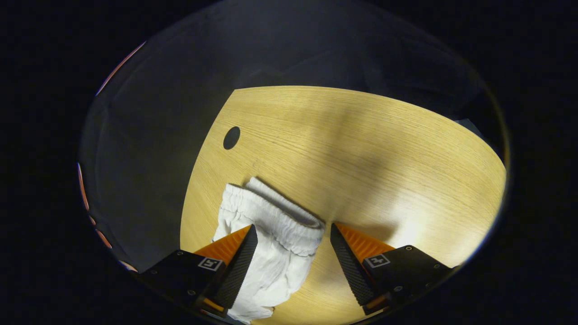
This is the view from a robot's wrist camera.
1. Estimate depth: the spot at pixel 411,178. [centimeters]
11.8 cm
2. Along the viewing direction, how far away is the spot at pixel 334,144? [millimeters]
178 mm
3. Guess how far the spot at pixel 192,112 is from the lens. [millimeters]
313 mm
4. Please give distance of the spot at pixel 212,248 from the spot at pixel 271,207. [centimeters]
9.5 cm
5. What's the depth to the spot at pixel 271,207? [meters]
0.170 m
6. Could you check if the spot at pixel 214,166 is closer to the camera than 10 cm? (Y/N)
N
